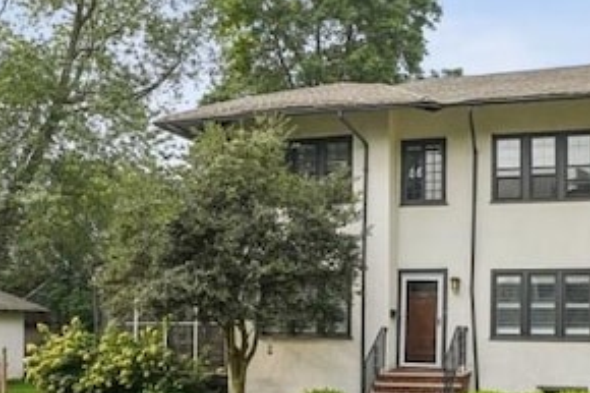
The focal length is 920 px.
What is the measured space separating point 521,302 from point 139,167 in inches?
637

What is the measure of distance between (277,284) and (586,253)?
5.71m

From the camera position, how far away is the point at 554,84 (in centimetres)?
1709

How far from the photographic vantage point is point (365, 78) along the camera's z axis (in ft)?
98.3

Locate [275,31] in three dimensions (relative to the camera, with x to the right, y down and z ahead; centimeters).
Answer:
(-62, -553, 3111)

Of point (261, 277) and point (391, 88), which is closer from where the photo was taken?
point (261, 277)

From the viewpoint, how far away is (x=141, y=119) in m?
30.5

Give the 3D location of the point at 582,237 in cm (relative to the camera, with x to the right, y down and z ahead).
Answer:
(530, 76, 1657)

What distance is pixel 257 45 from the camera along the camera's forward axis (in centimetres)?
3136

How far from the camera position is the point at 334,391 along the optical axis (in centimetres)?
1663

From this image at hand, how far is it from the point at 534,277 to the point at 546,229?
37.0 inches

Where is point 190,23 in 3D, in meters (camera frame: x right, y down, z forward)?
(-3.50, -5.87, 31.80)

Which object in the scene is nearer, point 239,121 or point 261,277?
point 261,277

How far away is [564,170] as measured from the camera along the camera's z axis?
16.9 metres

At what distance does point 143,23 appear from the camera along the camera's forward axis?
3115 centimetres

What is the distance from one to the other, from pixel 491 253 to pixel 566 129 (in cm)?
275

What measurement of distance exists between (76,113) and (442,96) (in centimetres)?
1564

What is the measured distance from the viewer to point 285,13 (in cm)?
3079

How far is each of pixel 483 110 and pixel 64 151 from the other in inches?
664

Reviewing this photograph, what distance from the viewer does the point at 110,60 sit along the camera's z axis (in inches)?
1222
